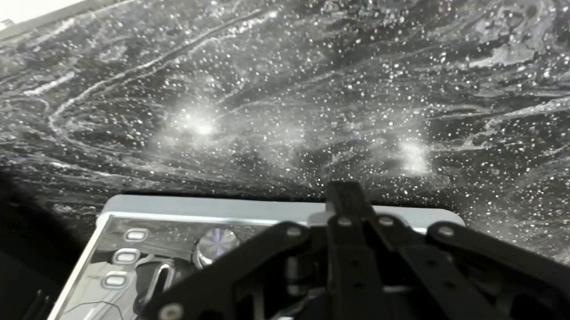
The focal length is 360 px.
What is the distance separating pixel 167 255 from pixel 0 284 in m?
0.144

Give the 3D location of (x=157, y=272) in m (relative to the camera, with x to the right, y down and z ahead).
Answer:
(-0.084, 0.073, 0.235)

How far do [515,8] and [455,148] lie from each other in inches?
3.31

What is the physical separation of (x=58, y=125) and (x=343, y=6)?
7.94 inches

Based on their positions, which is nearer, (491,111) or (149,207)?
(491,111)

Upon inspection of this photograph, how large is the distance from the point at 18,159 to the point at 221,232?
0.172 m

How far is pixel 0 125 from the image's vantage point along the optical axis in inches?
9.91

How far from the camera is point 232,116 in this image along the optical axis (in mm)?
226

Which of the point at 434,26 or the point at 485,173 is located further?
the point at 485,173

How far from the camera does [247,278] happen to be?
9.7 cm

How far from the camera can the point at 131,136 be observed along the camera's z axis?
0.246 m

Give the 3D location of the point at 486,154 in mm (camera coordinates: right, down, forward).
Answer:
(123, -3, 227)

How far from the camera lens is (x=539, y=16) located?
17.1 cm

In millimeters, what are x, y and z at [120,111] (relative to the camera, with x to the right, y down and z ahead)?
(-106, -31, 233)

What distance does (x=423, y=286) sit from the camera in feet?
0.294

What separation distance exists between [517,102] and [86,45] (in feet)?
0.784

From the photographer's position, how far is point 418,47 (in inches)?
7.31

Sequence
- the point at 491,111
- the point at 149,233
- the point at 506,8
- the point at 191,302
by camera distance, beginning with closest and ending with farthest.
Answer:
the point at 191,302
the point at 506,8
the point at 491,111
the point at 149,233

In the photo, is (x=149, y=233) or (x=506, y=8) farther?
(x=149, y=233)

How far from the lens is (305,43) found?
190mm

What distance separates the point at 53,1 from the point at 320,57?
0.141 metres

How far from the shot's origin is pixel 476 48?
0.601 ft

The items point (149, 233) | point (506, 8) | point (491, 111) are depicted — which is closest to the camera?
point (506, 8)
